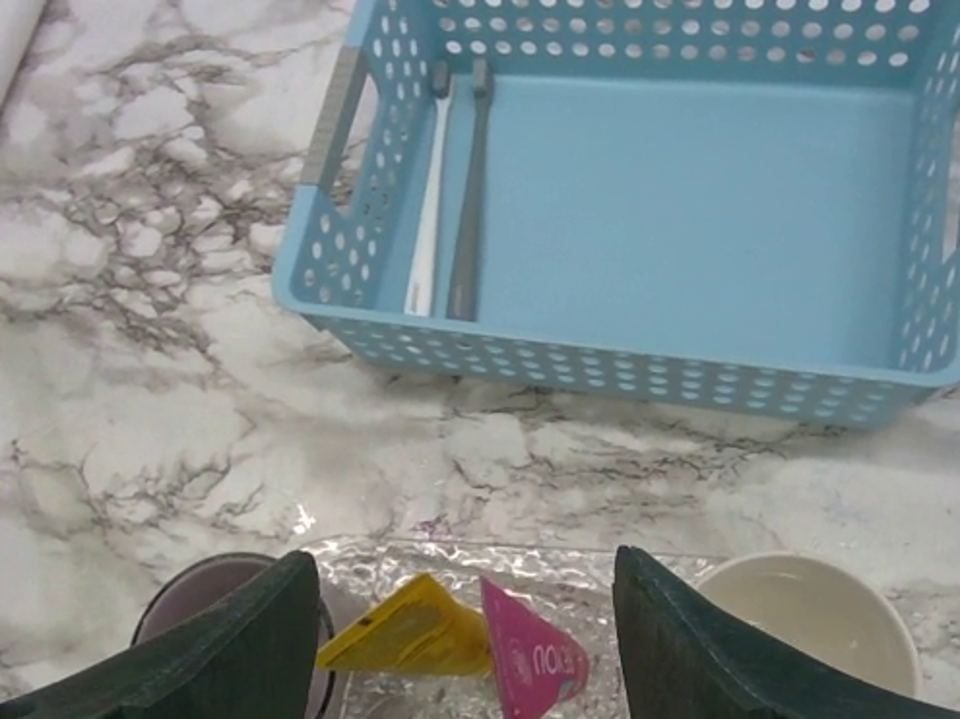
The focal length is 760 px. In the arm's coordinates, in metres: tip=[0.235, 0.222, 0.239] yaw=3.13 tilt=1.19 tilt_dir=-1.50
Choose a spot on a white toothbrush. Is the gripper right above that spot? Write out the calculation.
White toothbrush: pixel (421, 281)
Going straight down, the gripper lands at: (553, 632)
Gap right in the picture ≈ -0.079 m
Gap up in the picture ≈ 0.200 m
Picture right, in the arm's axes = (cos(yaw), sin(yaw)) = (cos(3.13), sin(3.13)) = (-1.000, 0.012)
Picture up, in the arm's axes = (-sin(yaw), cos(yaw)) = (-0.012, -1.000)
Move = gap right × picture right + gap up × picture up = -0.079 × (-1.000, 0.012) + 0.200 × (-0.012, -1.000) = (0.077, -0.201) m
New position = tip + move = (0.235, 0.222) + (0.077, -0.201) = (0.312, 0.021) m
Length of the move = √(0.077² + (-0.201)²) = 0.215 m
Lined up (within 0.02 m)? 0.215 ≥ 0.02, so no
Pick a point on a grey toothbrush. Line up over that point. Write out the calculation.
Grey toothbrush: pixel (474, 204)
Going straight down, the gripper lands at: (553, 632)
Gap right in the picture ≈ -0.050 m
Gap up in the picture ≈ 0.246 m
Picture right, in the arm's axes = (cos(yaw), sin(yaw)) = (cos(3.13), sin(3.13)) = (-1.000, 0.012)
Picture up, in the arm's axes = (-sin(yaw), cos(yaw)) = (-0.012, -1.000)
Move = gap right × picture right + gap up × picture up = -0.050 × (-1.000, 0.012) + 0.246 × (-0.012, -1.000) = (0.047, -0.247) m
New position = tip + move = (0.235, 0.222) + (0.047, -0.247) = (0.282, -0.025) m
Length of the move = √(0.047² + (-0.247)²) = 0.251 m
Lined up to begin with (within 0.02 m)? 0.251 ≥ 0.02, so no
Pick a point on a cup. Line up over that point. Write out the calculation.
Cup: pixel (801, 599)
Going straight down, the gripper lands at: (553, 632)
Gap right in the picture ≈ 0.084 m
Gap up in the picture ≈ 0.010 m
Picture right, in the arm's axes = (cos(yaw), sin(yaw)) = (cos(3.13), sin(3.13)) = (-1.000, 0.012)
Picture up, in the arm's axes = (-sin(yaw), cos(yaw)) = (-0.012, -1.000)
Move = gap right × picture right + gap up × picture up = 0.084 × (-1.000, 0.012) + 0.010 × (-0.012, -1.000) = (-0.084, -0.009) m
New position = tip + move = (0.235, 0.222) + (-0.084, -0.009) = (0.151, 0.213) m
Length of the move = √((-0.084)² + (-0.009)²) = 0.084 m
Lined up to begin with (within 0.02 m)? 0.084 ≥ 0.02, so no
